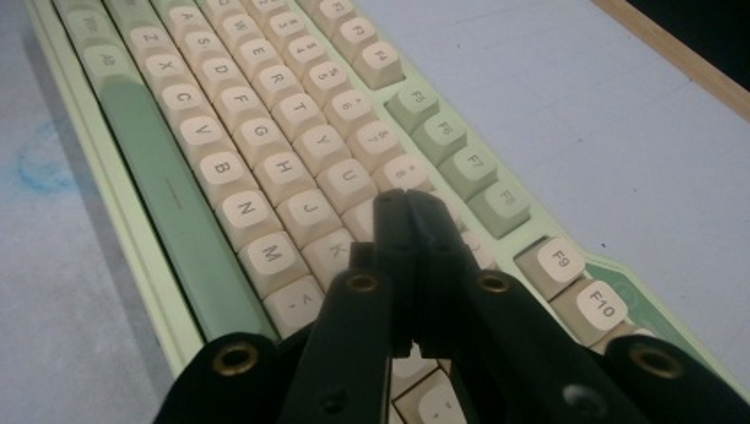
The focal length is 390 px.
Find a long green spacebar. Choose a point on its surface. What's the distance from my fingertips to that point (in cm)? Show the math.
Where the fingertips would meet: pixel (404, 234), depth ≈ 11.2 cm
Long green spacebar: pixel (227, 310), depth ≈ 11.2 cm
Forward = object depth − fingertip depth = 11.2 − 11.2 = 0.0 cm
Right of the fingertips ≈ -5.2 cm
Down from the fingertips ≈ 2.2 cm
Straight-line distance = √(forward² + right² + down²) = √(0.0² + (-5.2)² + 2.2²) = 5.6 cm
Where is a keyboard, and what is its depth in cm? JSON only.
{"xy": [259, 113], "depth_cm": 15.2}
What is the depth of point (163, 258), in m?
0.122
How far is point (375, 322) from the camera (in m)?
0.063
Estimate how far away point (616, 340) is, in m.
0.061
